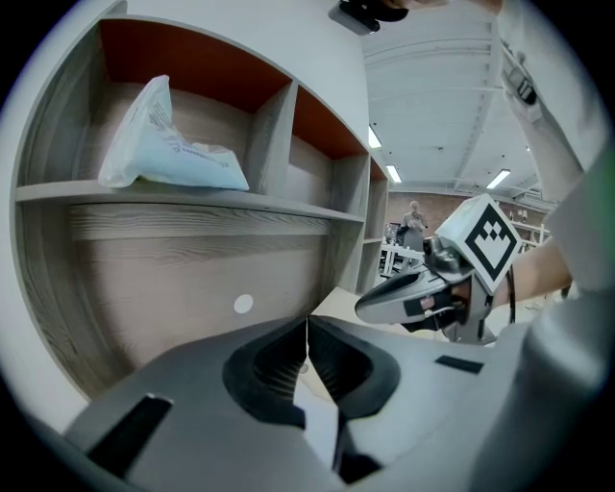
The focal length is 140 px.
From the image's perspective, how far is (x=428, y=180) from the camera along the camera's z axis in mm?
3351

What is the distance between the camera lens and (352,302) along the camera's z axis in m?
0.42

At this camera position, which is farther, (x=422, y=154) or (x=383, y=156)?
(x=383, y=156)

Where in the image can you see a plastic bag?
(162, 144)

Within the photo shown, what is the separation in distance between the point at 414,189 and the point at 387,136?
2.45 meters

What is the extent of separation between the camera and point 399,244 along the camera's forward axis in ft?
7.35

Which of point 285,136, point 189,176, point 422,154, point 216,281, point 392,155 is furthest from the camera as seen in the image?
point 392,155

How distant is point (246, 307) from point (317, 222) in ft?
1.01

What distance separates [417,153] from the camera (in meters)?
2.38

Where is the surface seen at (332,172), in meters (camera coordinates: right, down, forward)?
(0.086, -0.256, 0.467)

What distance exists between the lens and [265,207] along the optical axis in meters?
0.20

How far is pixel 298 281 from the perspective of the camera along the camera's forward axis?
44.7 cm

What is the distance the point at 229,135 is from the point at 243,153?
0.05 meters

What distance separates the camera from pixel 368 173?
38.8 centimetres

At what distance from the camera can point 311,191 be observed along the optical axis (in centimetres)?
41.7

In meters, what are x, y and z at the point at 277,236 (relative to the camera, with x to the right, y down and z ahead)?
(-0.076, -0.024, 0.355)

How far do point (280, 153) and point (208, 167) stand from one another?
0.11 metres

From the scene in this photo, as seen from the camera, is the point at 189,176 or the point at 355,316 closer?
the point at 189,176
